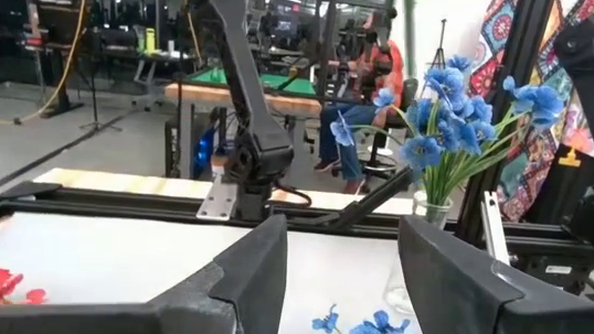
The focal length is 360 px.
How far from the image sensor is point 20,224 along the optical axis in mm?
514

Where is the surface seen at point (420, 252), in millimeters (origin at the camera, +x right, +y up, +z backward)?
(31, -21, -87)

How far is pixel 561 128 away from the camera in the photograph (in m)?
2.283

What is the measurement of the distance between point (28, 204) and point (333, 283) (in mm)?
472

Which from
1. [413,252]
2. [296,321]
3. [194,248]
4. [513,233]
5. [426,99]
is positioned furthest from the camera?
[513,233]

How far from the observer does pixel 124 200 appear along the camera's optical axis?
1.969 ft

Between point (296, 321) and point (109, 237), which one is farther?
point (109, 237)

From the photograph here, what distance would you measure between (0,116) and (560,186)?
195.90 inches

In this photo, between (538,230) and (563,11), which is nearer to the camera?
(538,230)

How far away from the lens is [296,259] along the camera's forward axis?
0.500 m

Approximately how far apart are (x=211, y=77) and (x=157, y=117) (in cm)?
242.9

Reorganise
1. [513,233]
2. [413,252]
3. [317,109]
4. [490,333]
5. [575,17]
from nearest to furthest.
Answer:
[490,333]
[413,252]
[513,233]
[317,109]
[575,17]

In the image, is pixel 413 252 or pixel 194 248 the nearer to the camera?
pixel 413 252

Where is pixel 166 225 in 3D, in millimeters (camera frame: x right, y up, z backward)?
(-197, -89, -546)

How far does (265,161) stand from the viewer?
521mm

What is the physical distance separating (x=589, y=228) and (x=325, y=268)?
1.621 ft

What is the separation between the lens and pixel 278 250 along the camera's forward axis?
0.089 metres

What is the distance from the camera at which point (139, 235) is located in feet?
1.690

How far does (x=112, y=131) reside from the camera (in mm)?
3656

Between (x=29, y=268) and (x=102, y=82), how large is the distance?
4.661 m

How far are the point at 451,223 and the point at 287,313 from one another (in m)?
0.363

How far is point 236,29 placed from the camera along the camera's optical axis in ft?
1.787

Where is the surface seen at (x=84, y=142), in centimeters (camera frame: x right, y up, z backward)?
(-192.7, 22.0, -330.6)
